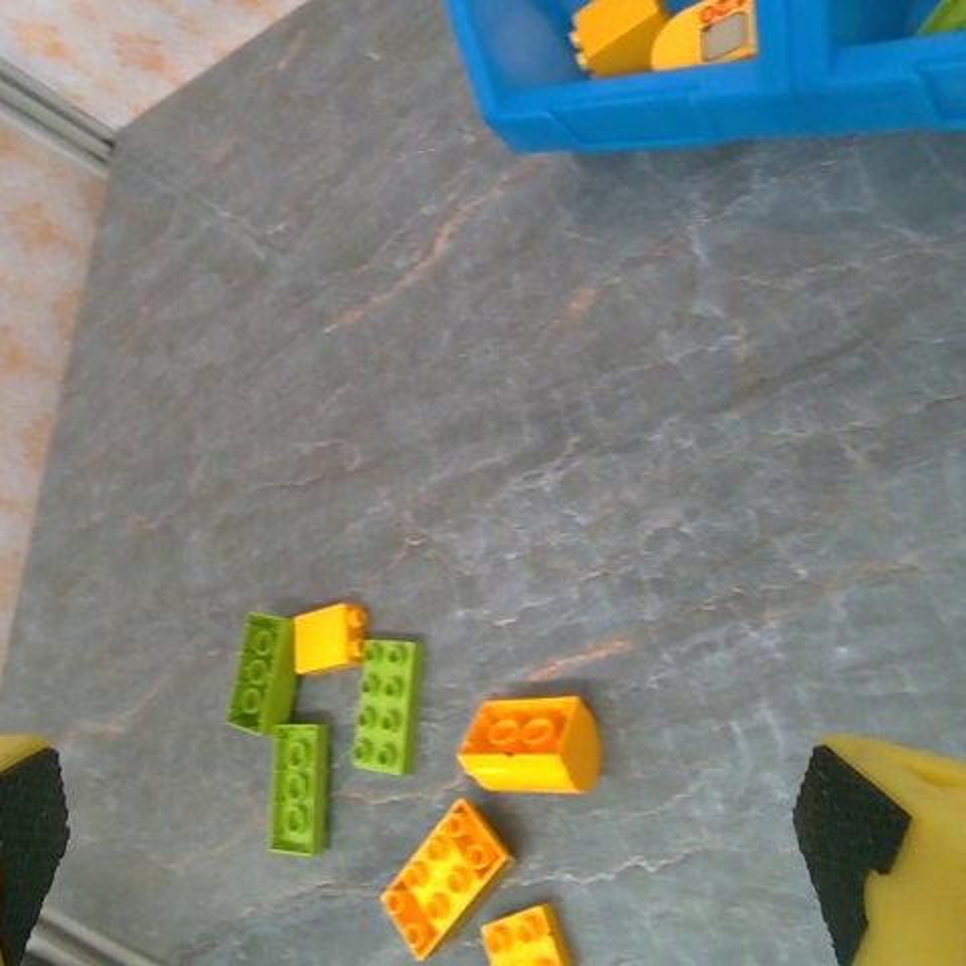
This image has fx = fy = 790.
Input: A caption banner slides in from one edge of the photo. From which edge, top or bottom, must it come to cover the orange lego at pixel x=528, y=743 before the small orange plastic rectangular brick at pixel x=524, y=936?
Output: Top.
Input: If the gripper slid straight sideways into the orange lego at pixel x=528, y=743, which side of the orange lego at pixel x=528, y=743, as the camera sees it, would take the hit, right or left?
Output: Left.
